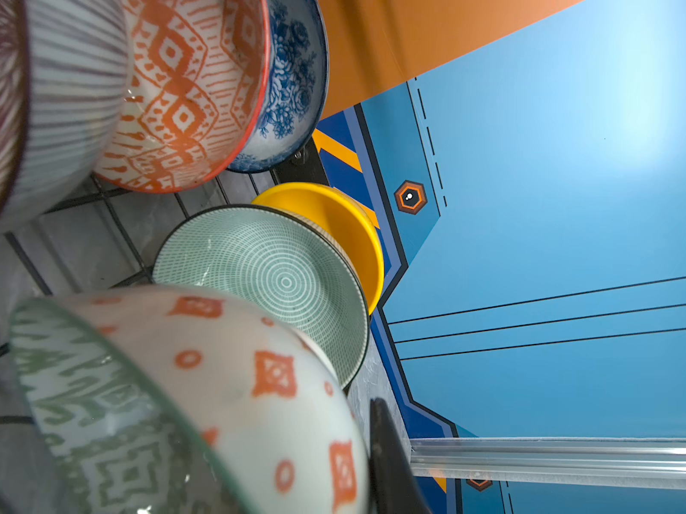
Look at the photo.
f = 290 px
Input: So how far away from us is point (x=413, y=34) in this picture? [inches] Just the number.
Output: 13.2
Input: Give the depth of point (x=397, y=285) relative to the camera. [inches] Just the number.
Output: 18.4
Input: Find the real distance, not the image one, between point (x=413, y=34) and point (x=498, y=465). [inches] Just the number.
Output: 25.1
